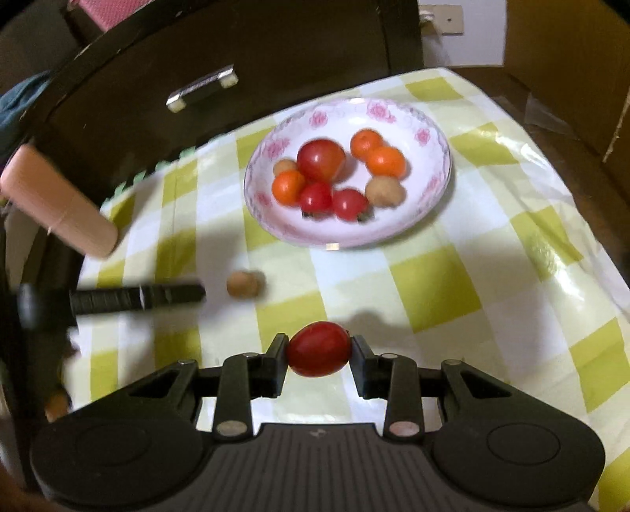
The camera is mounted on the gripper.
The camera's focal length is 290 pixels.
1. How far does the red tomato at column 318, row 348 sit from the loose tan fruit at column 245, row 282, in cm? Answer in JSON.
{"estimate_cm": 11.9}
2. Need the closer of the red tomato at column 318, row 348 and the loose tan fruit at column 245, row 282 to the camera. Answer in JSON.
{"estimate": "red tomato"}
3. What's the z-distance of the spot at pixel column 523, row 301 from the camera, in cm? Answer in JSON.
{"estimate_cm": 18.1}
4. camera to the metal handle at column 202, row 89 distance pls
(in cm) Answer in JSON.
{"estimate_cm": 27.6}
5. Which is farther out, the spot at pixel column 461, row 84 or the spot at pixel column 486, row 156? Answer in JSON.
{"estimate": "spot at pixel column 461, row 84"}
